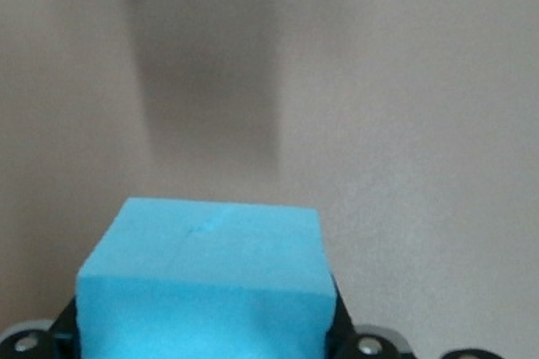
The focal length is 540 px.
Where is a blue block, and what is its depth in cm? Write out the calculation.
Location: (206, 298)
Opposite edges: (78, 317), (330, 319)
Size in pixels = sqrt((330 - 78)**2 + (319 - 317)**2) = 252 px
Actual size ~ 5.9 cm
Depth = focal length * actual size / size in pixels = 540 * 5.9 / 252 = 12.6 cm
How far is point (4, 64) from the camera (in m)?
0.275
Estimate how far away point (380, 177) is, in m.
0.267
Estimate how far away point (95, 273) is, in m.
0.122
